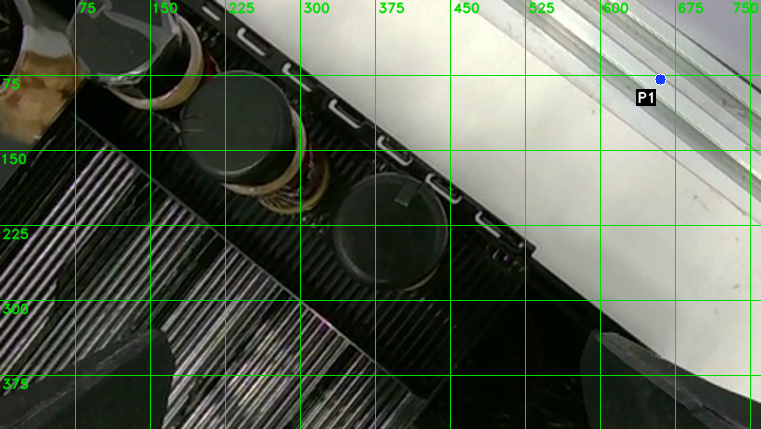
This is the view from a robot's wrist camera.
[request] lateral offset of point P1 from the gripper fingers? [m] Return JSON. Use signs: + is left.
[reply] {"left_m": -0.149}
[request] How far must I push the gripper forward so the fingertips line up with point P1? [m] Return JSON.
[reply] {"result_m": 0.220}
